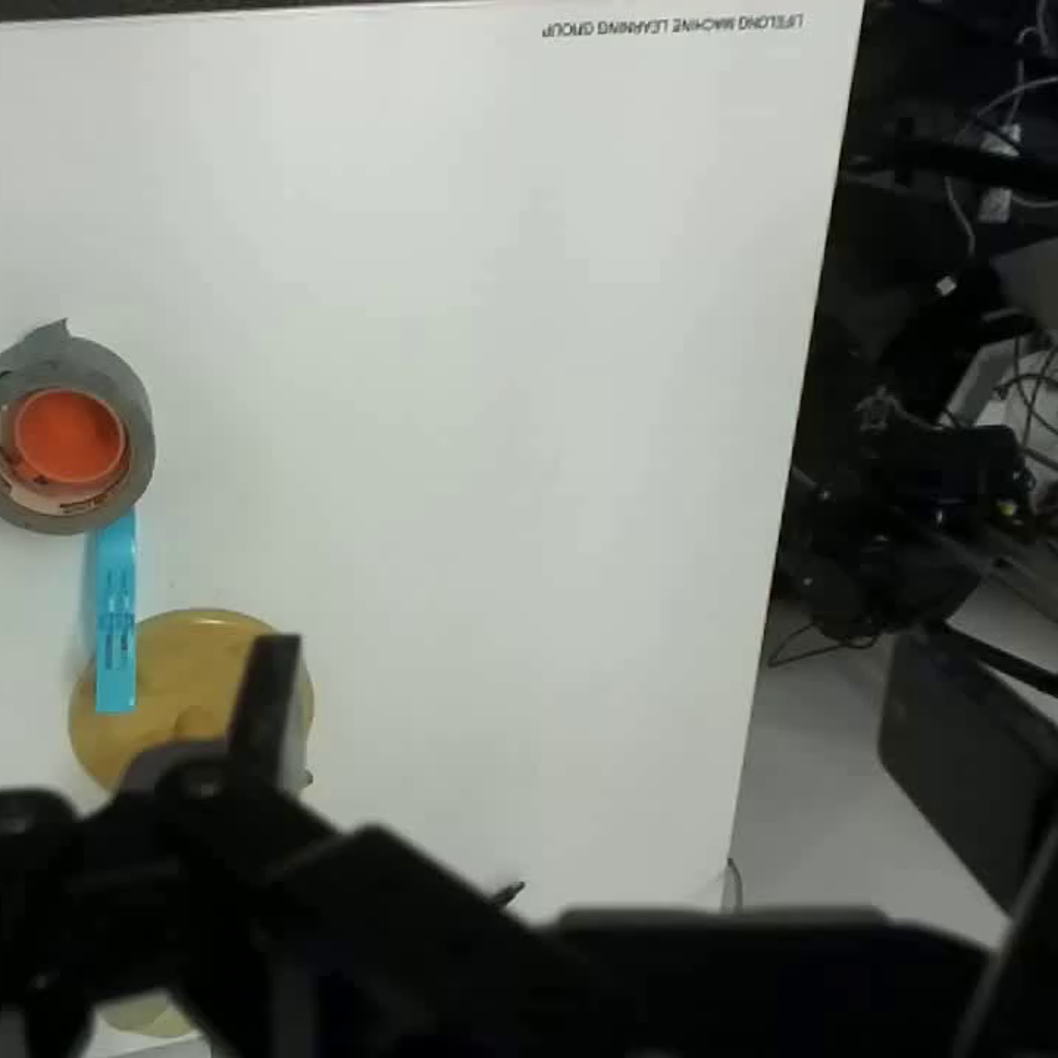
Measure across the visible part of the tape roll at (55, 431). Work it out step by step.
Real size ≈ 11.0 cm
Edge pixels: (10, 521), (111, 350)
Apparent size = √((111 − 10)² + (521 − 350)²) = 199 px
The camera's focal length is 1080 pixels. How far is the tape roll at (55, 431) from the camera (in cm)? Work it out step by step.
Depth = focal length × real size / apparent size = 1080 × 11.0 / 199 = 59.7 cm
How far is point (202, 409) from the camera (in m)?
0.647
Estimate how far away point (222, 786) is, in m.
0.114
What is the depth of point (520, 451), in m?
0.714
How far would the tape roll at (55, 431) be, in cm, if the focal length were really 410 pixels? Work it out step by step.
Depth = focal length × real size / apparent size = 410 × 11.0 / 199 = 22.7 cm
